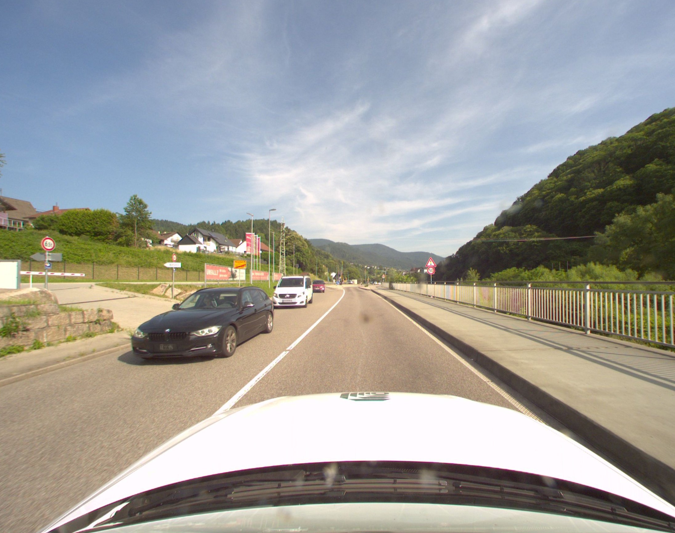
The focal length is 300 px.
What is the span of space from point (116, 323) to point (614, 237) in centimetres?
10109

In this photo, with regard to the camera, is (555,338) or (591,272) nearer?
(555,338)

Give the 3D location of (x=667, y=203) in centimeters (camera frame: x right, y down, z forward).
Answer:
(6892, -1299, 5761)

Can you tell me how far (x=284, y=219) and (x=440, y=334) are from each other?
61095mm

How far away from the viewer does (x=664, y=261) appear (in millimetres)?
57622

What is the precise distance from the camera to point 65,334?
25.7 ft

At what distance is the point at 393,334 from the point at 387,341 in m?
1.22

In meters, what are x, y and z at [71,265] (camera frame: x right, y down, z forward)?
(-35.31, -0.02, 43.17)

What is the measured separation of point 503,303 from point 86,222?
75949 mm

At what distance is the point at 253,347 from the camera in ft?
23.2

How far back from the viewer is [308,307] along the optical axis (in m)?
16.9

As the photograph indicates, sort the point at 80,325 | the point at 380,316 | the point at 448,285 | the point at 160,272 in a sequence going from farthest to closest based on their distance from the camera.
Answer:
the point at 160,272 > the point at 448,285 > the point at 380,316 > the point at 80,325

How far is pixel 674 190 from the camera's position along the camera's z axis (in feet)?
179

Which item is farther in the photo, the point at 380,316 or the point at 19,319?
the point at 380,316

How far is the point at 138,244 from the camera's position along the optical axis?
6176cm

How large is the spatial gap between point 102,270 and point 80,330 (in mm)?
46684

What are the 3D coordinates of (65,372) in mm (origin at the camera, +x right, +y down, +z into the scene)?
(-4765, 1865, 5630)

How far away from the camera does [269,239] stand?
30.4 metres

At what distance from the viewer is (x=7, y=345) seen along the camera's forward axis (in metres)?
6.61

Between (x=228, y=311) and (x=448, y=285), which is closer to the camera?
(x=228, y=311)

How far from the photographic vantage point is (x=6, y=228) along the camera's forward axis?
48.6m

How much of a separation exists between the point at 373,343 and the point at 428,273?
54.7 ft

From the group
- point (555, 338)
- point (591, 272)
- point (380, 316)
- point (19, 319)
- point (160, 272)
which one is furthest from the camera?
point (160, 272)
